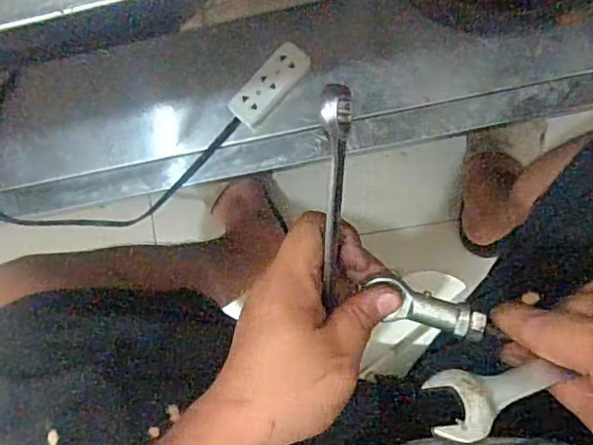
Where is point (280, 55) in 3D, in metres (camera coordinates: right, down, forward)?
(-0.020, -0.202, 0.672)

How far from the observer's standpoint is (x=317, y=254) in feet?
1.054

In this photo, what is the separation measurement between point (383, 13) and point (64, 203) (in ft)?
1.533

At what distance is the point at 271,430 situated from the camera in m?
0.307

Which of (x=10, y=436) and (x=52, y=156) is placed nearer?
(x=10, y=436)

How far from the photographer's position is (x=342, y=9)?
25.62 inches

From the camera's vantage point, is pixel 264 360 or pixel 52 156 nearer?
pixel 264 360

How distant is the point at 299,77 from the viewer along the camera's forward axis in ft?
2.222

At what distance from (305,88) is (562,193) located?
1.050 ft

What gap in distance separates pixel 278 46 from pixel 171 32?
5.18 inches

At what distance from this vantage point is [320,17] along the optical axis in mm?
655

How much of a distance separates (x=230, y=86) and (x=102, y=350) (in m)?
0.369

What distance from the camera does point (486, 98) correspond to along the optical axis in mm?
658

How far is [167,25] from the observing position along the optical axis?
67.0 centimetres

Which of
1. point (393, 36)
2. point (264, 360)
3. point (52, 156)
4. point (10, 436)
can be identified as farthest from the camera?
point (52, 156)

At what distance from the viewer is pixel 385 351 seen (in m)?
0.528

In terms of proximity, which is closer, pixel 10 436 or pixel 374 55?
pixel 10 436

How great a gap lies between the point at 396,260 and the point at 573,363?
679 millimetres

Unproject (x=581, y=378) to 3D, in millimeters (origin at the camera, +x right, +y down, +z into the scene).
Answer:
(148, 80, 300)

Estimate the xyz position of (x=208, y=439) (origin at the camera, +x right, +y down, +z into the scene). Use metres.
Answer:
(-0.048, 0.117, 0.312)

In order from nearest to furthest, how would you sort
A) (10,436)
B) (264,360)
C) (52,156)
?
(264,360) → (10,436) → (52,156)

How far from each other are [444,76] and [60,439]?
54.7cm

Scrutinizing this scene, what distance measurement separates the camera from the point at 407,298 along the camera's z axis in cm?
34.0
